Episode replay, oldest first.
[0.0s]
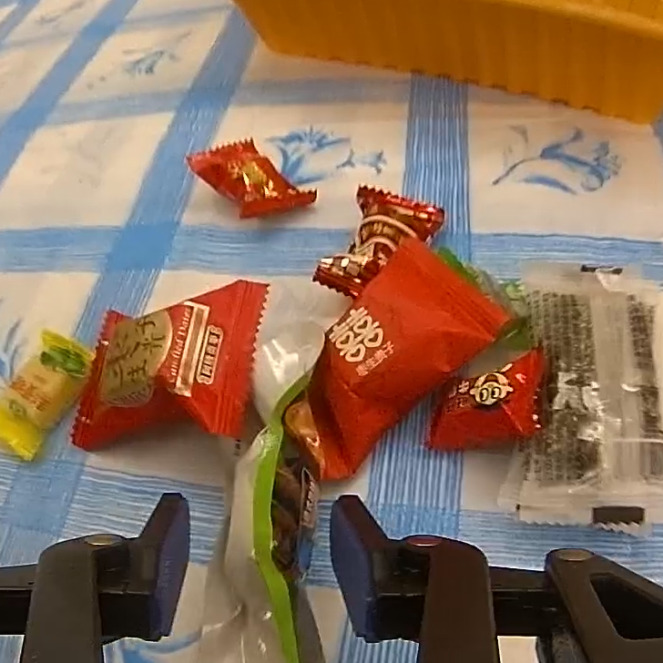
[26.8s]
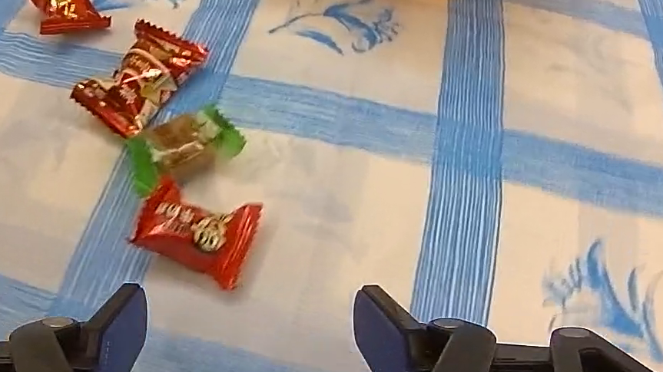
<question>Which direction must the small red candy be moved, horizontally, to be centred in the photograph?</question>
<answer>right</answer>
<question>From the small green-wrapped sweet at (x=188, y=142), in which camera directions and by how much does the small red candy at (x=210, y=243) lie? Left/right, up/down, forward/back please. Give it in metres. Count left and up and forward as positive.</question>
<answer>[-0.009, -0.033, -0.022]</answer>
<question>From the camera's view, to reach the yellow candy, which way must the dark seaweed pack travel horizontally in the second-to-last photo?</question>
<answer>left</answer>
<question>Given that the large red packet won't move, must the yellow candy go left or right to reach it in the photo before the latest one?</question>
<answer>right</answer>
